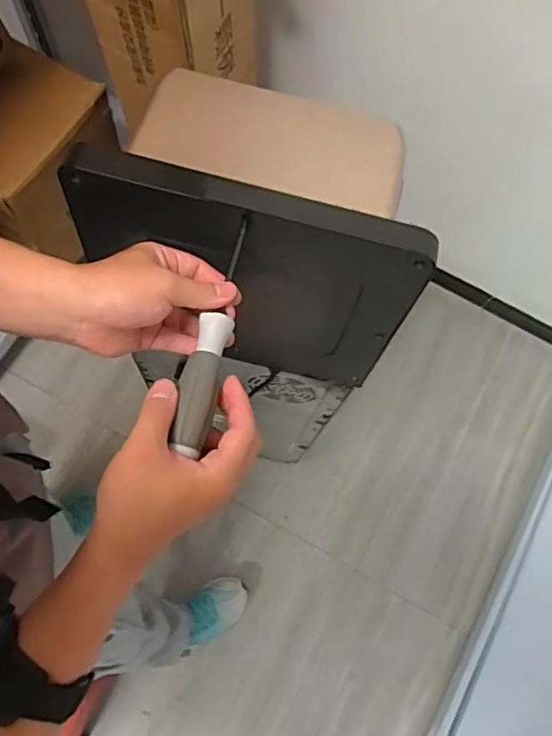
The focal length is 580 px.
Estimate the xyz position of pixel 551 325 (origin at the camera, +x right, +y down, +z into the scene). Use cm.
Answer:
(74.7, -11.6, 156.9)

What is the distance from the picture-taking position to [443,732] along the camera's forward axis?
131.6cm

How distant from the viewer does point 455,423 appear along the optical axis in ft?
5.002

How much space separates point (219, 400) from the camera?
16.98 inches

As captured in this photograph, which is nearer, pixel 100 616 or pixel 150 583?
pixel 100 616

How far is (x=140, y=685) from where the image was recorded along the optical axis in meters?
1.284

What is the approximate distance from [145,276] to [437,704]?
1345 mm

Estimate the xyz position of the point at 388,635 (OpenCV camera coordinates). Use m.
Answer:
(0.269, 0.637, 1.380)

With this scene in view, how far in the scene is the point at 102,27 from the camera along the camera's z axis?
937 mm

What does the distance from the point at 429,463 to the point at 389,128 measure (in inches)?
44.30

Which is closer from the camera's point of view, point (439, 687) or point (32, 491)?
point (32, 491)

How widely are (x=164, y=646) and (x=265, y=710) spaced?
0.346 metres

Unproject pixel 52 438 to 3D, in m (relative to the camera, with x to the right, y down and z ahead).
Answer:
(-0.561, 0.177, 1.455)

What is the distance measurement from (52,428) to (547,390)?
1.341 m

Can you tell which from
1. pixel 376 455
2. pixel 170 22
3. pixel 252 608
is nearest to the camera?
pixel 170 22

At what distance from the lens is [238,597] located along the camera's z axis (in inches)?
50.53

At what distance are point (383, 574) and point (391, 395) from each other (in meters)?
0.476

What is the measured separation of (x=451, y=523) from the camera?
1.411m

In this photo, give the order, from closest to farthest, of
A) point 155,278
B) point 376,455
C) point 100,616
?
point 100,616, point 155,278, point 376,455

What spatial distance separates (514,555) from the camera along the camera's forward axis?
1543 millimetres

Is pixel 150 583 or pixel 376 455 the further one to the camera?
pixel 376 455

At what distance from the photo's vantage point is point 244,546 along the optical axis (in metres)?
1.395

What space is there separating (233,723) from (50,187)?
119.8 cm
